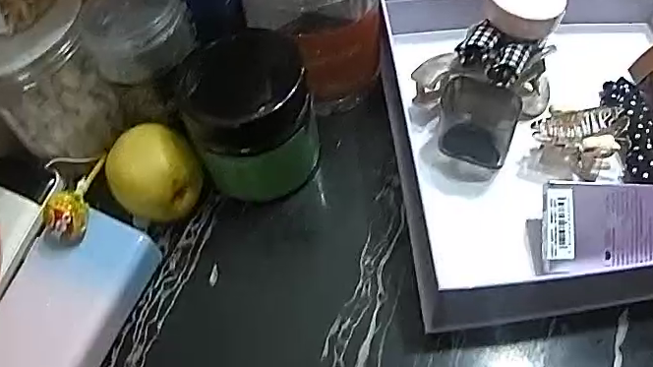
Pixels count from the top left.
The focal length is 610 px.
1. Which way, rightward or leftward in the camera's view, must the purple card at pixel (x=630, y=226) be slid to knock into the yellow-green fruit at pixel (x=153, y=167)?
leftward
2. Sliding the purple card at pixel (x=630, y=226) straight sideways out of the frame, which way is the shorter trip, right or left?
right
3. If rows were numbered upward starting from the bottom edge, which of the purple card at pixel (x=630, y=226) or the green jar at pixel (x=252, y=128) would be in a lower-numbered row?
the purple card
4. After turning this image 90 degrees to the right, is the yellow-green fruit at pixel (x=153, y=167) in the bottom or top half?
top
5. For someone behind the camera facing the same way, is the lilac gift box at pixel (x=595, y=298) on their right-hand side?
yes
